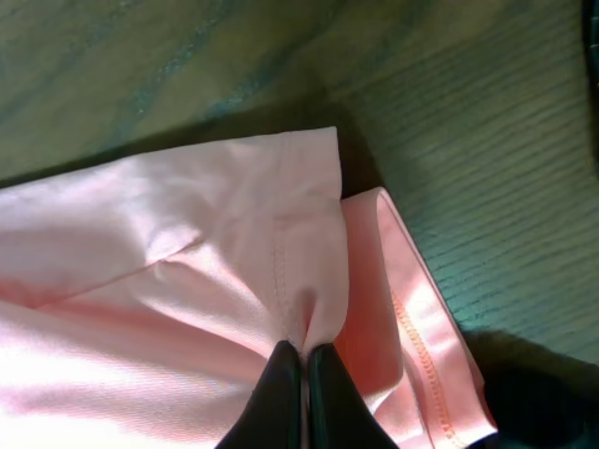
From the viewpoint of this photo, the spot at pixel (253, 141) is 146 millimetres away.
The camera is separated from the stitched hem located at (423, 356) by 164 millimetres.
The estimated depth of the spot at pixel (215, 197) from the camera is 154 millimetres.
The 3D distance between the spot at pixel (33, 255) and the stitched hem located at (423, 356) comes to 169 millimetres.
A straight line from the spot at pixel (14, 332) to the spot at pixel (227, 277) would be 97 millimetres long.
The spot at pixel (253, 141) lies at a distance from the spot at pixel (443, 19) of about 76 millimetres.
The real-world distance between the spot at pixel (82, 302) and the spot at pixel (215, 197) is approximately 77 millimetres.
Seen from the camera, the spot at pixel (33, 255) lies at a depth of 172 millimetres.
